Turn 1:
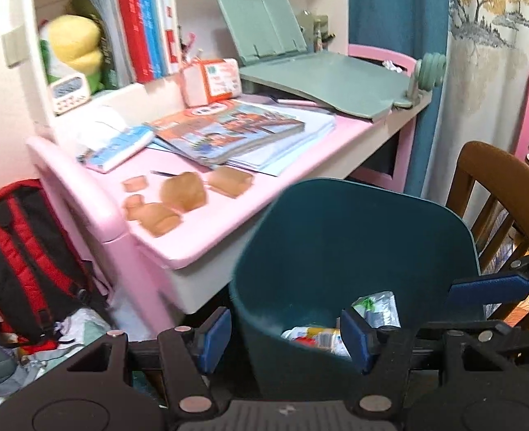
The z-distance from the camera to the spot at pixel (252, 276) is 11 inches.
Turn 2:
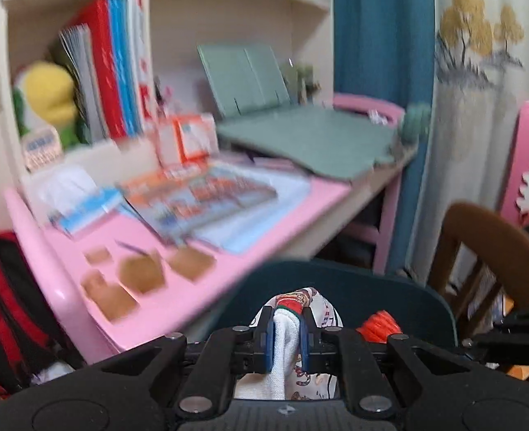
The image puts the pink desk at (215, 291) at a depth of 12 inches.
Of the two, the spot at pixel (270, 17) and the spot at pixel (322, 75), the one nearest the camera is the spot at pixel (270, 17).
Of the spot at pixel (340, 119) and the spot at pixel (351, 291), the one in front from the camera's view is the spot at pixel (351, 291).
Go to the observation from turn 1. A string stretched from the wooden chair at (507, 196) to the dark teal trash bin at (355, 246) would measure 10 inches.
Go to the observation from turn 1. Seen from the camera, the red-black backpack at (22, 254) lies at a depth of 21 inches.
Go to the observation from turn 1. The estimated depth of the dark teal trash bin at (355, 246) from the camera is 15 inches.
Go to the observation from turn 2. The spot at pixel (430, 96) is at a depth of 37 inches.
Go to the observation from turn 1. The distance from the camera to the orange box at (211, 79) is 23 inches.
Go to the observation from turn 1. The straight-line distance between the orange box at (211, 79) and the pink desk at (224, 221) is 15 inches.
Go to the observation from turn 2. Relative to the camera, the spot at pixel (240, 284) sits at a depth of 12 inches.
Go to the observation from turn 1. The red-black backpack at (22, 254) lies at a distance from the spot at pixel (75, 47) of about 17 inches.
